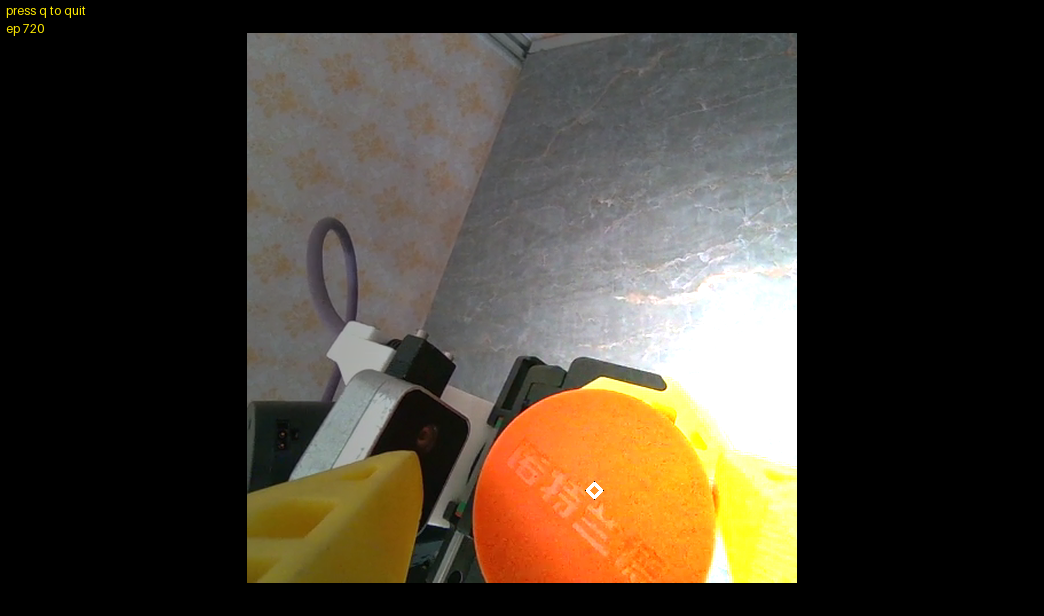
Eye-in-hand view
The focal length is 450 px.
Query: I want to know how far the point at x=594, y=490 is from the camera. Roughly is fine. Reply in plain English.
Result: 9 centimeters or so.
